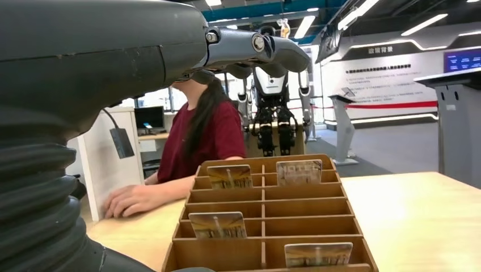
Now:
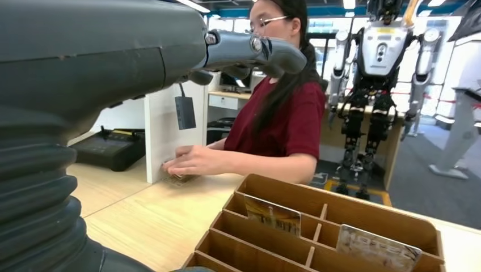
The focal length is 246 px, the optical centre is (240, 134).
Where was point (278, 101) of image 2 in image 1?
[201, 122]
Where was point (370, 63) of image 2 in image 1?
[266, 84]
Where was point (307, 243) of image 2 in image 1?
[259, 188]
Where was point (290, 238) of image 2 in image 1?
[246, 190]
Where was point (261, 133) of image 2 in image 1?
[192, 155]
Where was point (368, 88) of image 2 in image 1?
[269, 106]
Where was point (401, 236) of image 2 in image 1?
hidden
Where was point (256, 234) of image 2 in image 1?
[221, 199]
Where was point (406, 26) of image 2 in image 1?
hidden
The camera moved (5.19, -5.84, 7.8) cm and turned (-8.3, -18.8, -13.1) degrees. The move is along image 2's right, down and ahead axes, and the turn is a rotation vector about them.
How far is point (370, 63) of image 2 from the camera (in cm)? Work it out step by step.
Match in image 1: (266, 84)
Lens distortion: small
Corrected for the turn = (266, 84) rotated by (8.3, 18.8, 13.1) degrees = (374, 57)
Parallax in y = 57 - 63 = -6 px, too small to triangulate
Estimated depth ≈ 173.6 cm
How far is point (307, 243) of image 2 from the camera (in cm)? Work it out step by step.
Match in image 1: (259, 188)
Lens distortion: small
Corrected for the turn = (259, 188) rotated by (8.3, 18.8, 13.1) degrees = (334, 167)
Parallax in y = 167 - 243 = -76 px
Pixels from centre = 167 - 134 = 33 px
Depth = (focal length · move down - pixels from centre · move ahead) / parallax = (246 · (-5.84) - 33 · 7.8) / (-76) = (-1436.64 - 257.4) / (-76) = -1694.04 / (-76) = 22.3 cm
